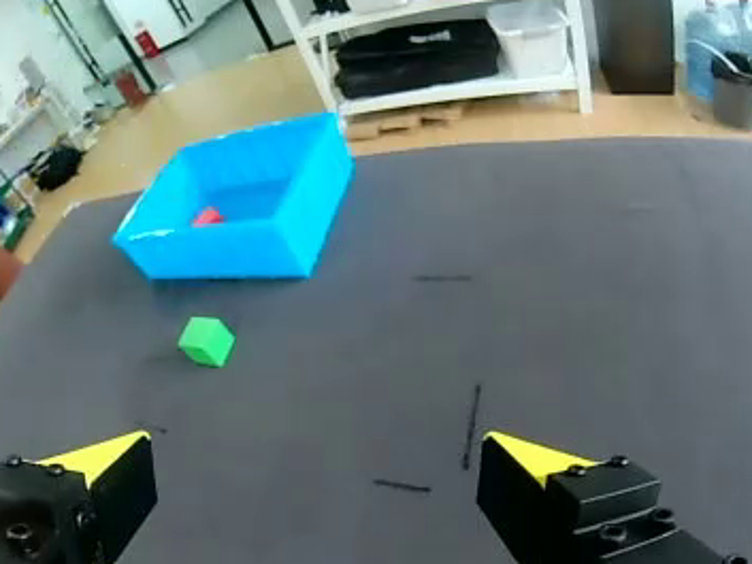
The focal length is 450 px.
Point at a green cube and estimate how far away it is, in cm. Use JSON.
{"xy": [209, 341], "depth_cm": 36.3}
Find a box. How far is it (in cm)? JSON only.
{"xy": [231, 254], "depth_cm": 40.5}
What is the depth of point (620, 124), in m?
1.382
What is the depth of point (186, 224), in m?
0.537
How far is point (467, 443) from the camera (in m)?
0.256
